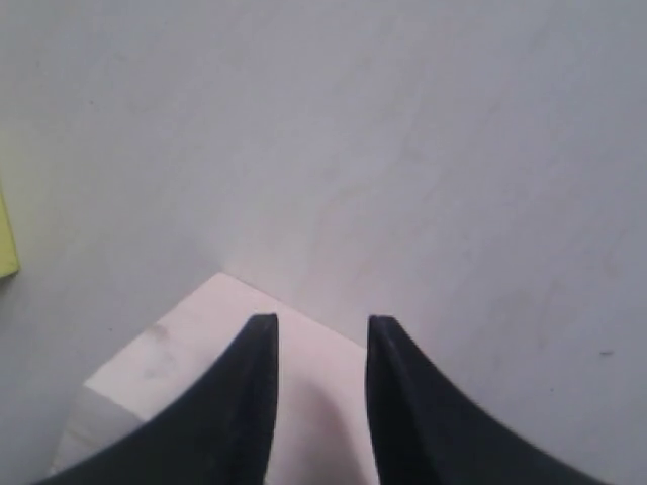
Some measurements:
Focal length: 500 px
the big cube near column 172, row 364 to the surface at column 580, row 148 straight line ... 0.137 metres
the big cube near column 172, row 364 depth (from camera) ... 0.131 metres
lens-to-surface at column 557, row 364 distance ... 0.171 metres
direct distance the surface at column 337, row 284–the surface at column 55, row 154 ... 0.119 metres
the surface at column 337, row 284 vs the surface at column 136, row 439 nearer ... the surface at column 136, row 439
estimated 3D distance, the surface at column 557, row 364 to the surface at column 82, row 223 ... 0.182 metres
